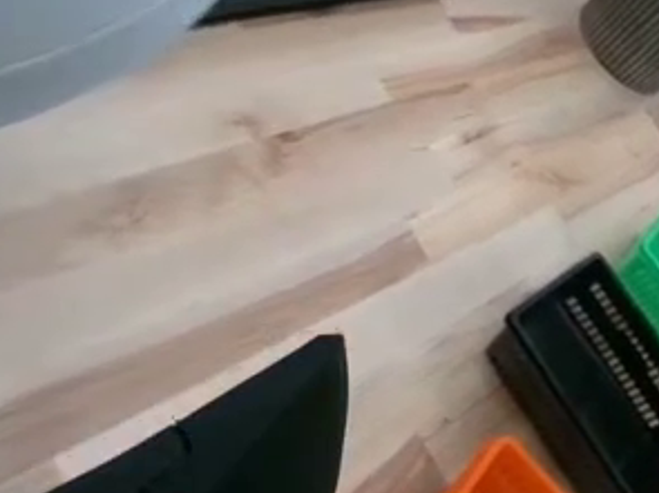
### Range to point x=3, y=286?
The depth at point x=3, y=286 is 40.2 centimeters.

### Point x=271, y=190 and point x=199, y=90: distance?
A string stretched from point x=271, y=190 to point x=199, y=90 would measure 8.4 centimeters.

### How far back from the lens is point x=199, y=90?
The range from the camera to point x=199, y=90 is 50.6 centimeters.

